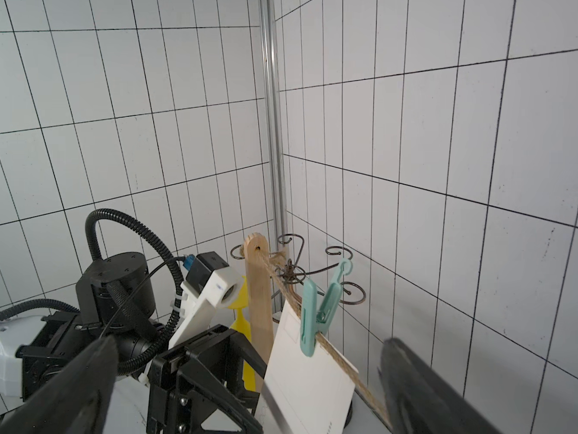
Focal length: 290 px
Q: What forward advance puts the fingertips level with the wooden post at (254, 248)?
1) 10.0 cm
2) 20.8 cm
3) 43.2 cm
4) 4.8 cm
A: 2)
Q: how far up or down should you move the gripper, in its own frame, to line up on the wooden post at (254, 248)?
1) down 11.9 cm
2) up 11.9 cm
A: 1)
